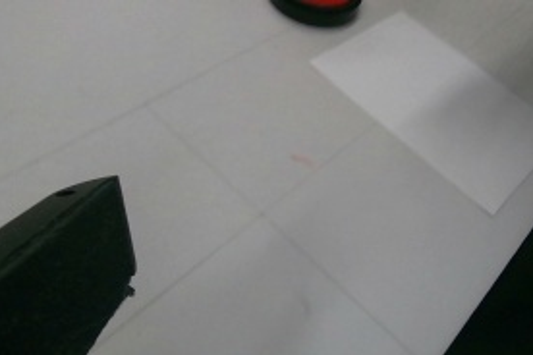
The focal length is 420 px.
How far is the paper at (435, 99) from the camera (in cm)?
28.0
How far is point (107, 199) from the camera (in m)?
0.08
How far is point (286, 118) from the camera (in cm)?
24.3
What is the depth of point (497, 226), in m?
0.23
